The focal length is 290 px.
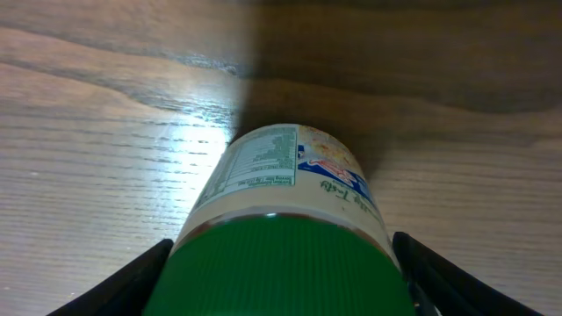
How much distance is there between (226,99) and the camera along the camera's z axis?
116 mm

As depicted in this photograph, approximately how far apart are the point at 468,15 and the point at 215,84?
0.308 feet

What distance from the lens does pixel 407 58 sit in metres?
0.104

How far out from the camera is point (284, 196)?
7.2 centimetres

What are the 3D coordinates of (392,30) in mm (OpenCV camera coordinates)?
(40, -45, 101)

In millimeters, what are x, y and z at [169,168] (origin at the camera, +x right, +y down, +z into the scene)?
(-51, 5, 133)

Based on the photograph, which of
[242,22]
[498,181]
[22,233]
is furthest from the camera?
[22,233]

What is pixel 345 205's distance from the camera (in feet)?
0.244

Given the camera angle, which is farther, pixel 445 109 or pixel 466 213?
pixel 466 213

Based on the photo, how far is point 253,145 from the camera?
0.103 metres

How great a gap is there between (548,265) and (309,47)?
16.1cm

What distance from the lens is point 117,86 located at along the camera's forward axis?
117 mm

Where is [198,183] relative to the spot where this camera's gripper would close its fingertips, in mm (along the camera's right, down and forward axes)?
(-38, -22, 40)

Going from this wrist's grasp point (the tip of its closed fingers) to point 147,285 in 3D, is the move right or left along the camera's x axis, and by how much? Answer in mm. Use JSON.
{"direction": "left", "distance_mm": 34}

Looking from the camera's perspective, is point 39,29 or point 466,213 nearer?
point 39,29

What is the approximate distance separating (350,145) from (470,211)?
0.220ft

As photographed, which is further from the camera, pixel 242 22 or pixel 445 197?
pixel 445 197

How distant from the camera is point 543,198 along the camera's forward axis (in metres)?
0.126

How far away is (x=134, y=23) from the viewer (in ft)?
0.346

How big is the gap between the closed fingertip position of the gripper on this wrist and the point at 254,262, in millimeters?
39

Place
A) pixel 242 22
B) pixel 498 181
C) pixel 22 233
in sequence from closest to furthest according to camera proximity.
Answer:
pixel 242 22 → pixel 498 181 → pixel 22 233

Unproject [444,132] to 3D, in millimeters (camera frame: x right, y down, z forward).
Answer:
(68, -10, 116)

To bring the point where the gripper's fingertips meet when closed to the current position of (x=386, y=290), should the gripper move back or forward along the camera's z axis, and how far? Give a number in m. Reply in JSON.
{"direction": "back", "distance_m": 0.033}

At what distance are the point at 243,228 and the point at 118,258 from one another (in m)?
0.135

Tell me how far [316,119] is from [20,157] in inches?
5.58

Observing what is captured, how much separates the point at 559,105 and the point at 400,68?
0.063 m

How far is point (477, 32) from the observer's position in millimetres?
99
